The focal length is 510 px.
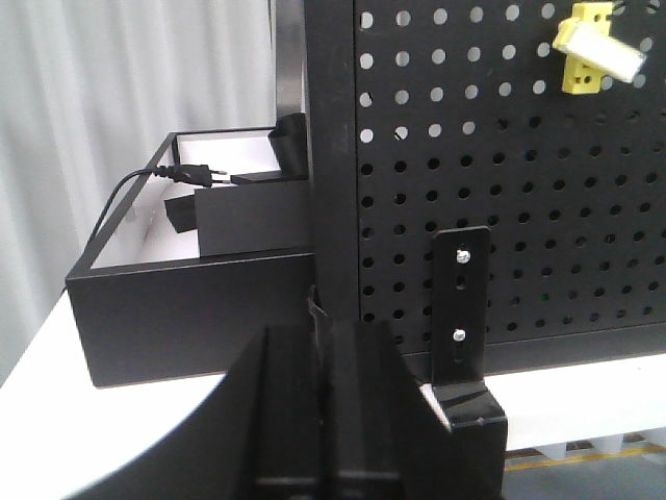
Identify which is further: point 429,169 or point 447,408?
point 447,408

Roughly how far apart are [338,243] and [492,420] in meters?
0.119

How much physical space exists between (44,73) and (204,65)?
0.865ft

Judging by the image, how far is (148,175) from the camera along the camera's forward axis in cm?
45.5

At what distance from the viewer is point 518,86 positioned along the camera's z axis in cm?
23.1

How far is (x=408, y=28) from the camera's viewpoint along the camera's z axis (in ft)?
0.710

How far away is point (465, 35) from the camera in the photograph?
22.0 centimetres

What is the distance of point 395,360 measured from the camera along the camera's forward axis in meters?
0.096

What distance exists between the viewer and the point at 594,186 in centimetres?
25.4

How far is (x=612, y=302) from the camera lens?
11.08 inches

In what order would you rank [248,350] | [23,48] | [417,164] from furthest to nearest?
[23,48] > [417,164] > [248,350]

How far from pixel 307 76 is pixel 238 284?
0.121 meters

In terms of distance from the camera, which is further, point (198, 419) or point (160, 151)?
point (160, 151)

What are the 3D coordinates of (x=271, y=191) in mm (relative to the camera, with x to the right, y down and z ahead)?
(-28, -21, 296)

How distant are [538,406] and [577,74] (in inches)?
6.59

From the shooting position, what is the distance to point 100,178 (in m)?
0.933

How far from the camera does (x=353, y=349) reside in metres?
0.098

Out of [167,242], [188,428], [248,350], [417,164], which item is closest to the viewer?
[188,428]

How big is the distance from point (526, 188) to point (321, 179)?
0.332ft

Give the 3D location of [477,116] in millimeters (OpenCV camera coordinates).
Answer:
(72, -50, 233)

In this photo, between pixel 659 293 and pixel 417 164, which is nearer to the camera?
pixel 417 164

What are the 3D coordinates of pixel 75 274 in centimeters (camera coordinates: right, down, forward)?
(-13.0, 2.5, 27.5)

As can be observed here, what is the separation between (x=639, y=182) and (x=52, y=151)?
921 millimetres
